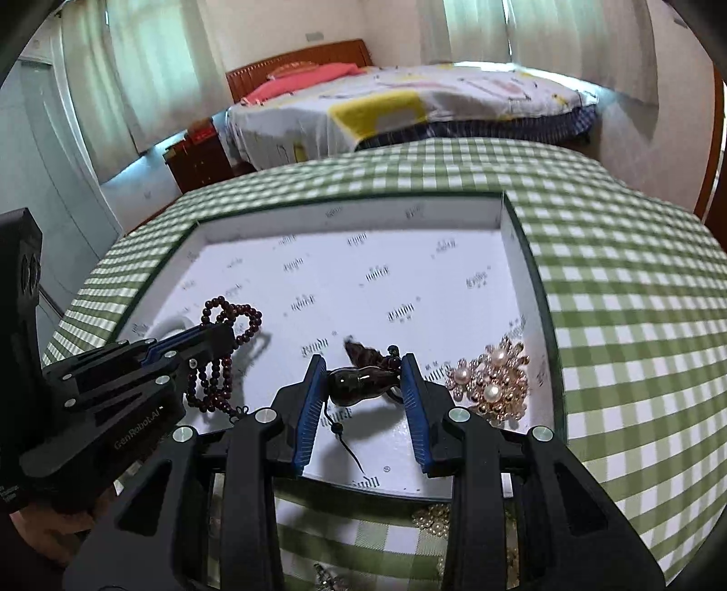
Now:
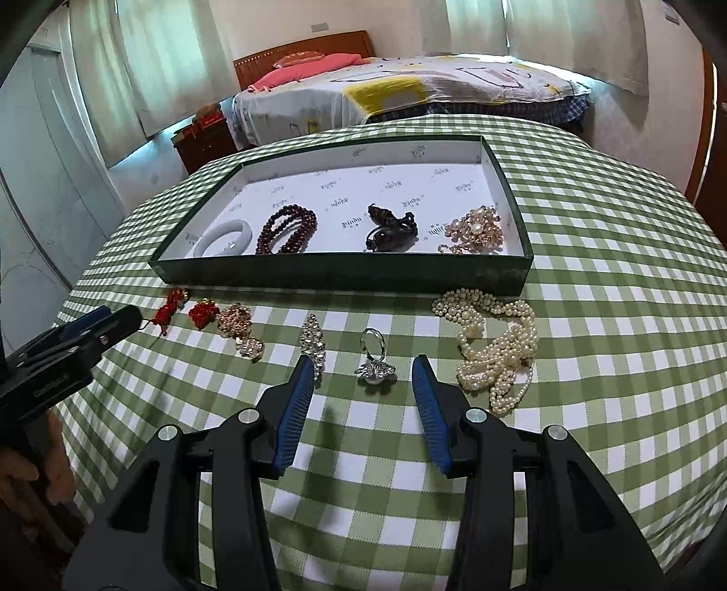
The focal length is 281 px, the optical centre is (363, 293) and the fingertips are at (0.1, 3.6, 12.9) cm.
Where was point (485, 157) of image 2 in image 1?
[506, 221]
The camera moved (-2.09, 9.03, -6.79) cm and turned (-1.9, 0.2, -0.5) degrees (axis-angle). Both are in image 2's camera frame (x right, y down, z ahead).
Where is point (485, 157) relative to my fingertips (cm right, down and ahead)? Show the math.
Match in image 1: (506, 221)
Lens distortion: too large to triangulate
Depth ~ 25.3 cm
Right of the camera ~ 12.9 cm
Down from the camera ~ -14.4 cm
From the fingertips = (right, down, depth) - fingertips = (12.9, -14.4, 25.3) - (0.1, 3.6, 12.9) = (12.8, -18.0, 12.4) cm
Between the fingers? no
